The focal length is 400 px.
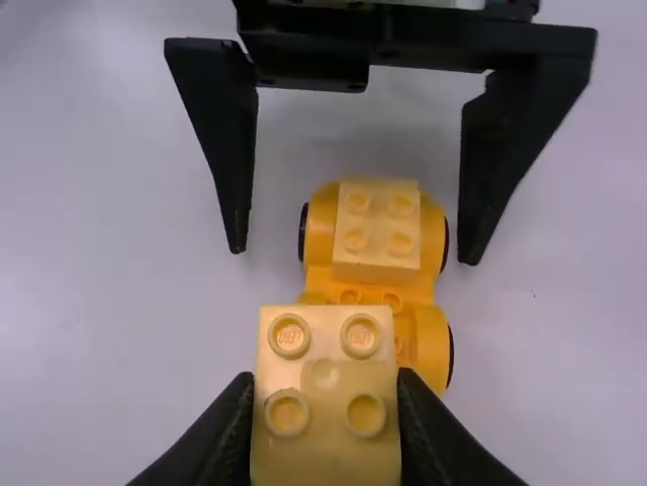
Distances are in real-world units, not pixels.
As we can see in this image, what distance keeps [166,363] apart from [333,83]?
136mm

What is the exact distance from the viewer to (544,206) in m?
0.198

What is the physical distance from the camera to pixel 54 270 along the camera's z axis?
18.2 cm

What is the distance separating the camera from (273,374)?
0.283 feet

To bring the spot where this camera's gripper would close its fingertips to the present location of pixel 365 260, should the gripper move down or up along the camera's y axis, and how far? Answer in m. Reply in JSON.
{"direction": "up", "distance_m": 0.030}

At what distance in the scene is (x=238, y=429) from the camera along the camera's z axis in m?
0.075

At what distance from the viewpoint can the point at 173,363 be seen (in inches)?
6.39

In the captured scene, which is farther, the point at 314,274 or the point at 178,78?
the point at 314,274

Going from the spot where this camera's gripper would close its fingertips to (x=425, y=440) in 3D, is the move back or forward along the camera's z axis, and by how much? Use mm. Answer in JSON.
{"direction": "back", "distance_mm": 28}

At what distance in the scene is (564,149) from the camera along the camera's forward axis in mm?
215

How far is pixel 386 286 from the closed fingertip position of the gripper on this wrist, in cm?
6.5

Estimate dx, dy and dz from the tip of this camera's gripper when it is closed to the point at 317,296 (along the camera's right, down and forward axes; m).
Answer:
(-0.003, -0.017, 0.056)

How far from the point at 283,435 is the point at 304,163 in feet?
0.505

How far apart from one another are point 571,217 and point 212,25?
247 millimetres

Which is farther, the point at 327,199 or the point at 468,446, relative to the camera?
the point at 327,199

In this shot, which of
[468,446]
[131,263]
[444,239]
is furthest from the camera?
[131,263]

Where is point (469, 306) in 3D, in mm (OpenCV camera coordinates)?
(63, 26, 174)

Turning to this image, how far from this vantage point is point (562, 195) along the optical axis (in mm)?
201

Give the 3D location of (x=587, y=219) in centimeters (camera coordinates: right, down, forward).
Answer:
(13.0, -1.4, 19.4)

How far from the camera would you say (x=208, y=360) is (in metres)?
0.163

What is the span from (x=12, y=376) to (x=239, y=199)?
0.391ft

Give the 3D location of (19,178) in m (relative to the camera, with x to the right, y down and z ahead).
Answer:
(-0.160, -0.036, 0.206)

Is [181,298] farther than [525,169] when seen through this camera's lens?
Yes

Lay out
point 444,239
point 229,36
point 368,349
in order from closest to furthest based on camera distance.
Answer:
point 368,349
point 444,239
point 229,36

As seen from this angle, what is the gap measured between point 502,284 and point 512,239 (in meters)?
0.025

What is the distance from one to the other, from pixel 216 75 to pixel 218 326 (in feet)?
0.326

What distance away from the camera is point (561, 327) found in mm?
169
